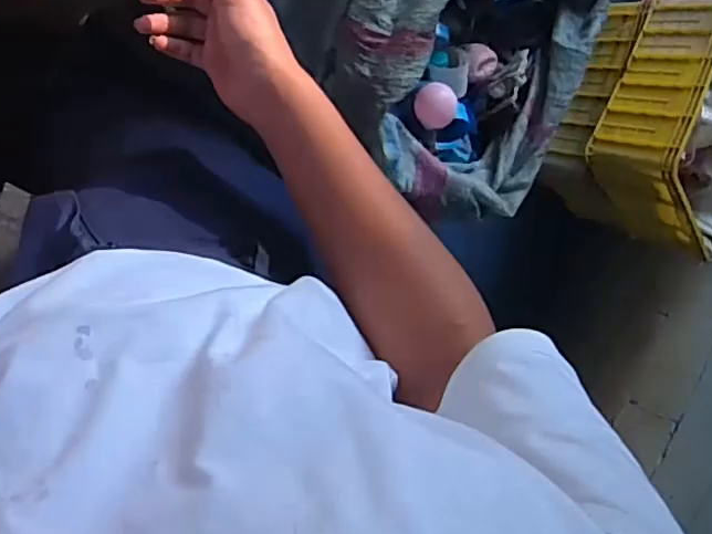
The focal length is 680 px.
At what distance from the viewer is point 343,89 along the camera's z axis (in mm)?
817

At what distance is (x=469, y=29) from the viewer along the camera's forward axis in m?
1.022

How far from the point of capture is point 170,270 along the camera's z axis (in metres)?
0.373

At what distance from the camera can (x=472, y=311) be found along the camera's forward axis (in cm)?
44.1

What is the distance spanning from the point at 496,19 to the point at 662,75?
2.941 feet

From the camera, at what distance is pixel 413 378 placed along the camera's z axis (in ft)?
1.443

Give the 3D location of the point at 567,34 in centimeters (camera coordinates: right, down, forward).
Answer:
(36.4, -34.4, 102.4)

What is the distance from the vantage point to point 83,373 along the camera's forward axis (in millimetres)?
297

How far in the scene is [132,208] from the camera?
0.485m

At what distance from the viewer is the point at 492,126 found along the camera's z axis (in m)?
1.073

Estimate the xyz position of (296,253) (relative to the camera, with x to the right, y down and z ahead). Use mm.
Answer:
(-42, -10, 479)

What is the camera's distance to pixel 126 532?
9.08 inches

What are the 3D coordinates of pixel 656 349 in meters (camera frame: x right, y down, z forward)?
(0.924, 0.272, 1.891)
